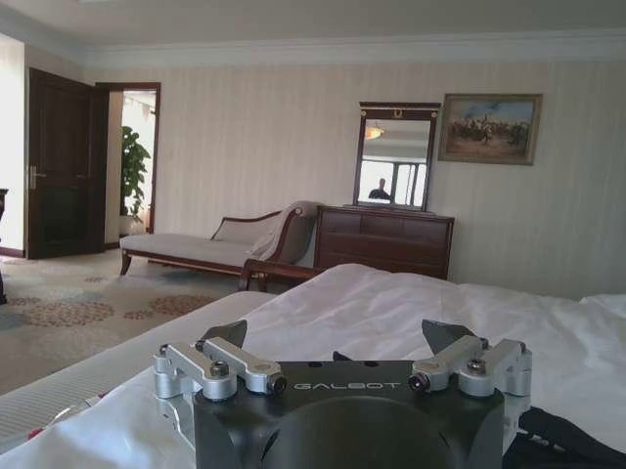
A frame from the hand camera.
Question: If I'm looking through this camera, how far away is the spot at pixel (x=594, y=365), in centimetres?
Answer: 83.2 centimetres.

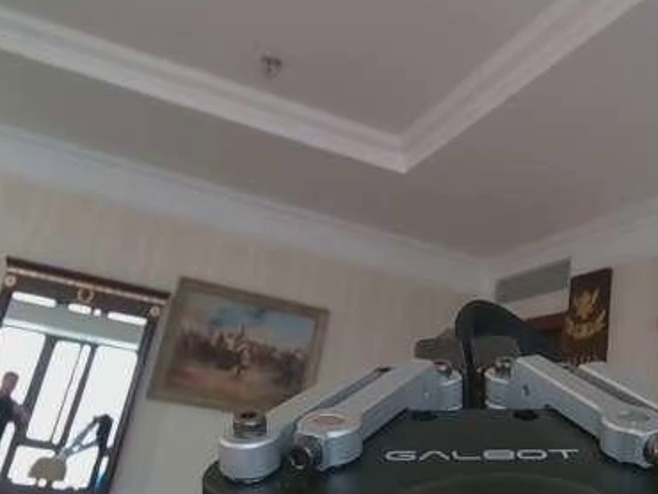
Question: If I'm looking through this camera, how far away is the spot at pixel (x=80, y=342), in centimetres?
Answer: 341.6 centimetres.

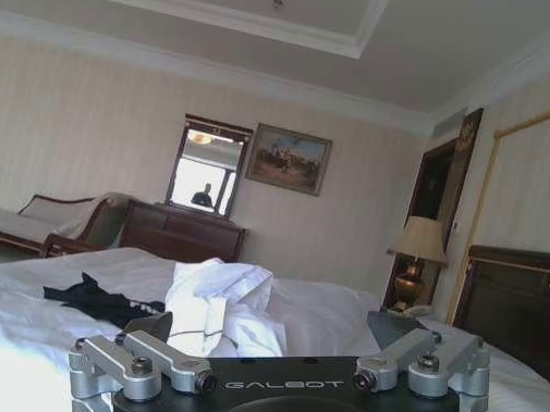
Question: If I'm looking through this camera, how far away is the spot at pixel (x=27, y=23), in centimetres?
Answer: 445.0 centimetres.

